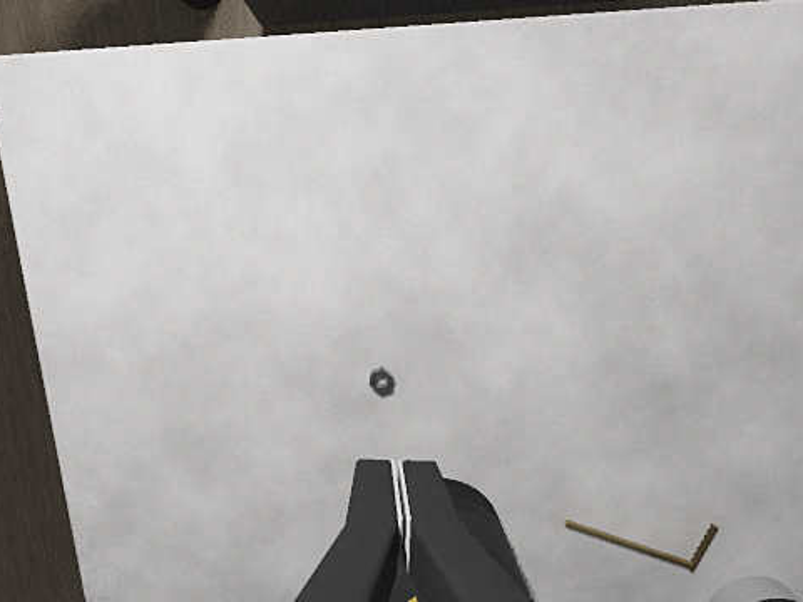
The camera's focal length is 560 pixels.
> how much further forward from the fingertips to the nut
About 109 millimetres.
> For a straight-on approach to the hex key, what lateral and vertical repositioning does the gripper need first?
Shift it 130 millimetres to the right and 94 millimetres down.
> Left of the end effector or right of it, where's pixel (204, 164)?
Left, that's it.
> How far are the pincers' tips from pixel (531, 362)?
Something like 133 millimetres.
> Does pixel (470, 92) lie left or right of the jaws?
Right!
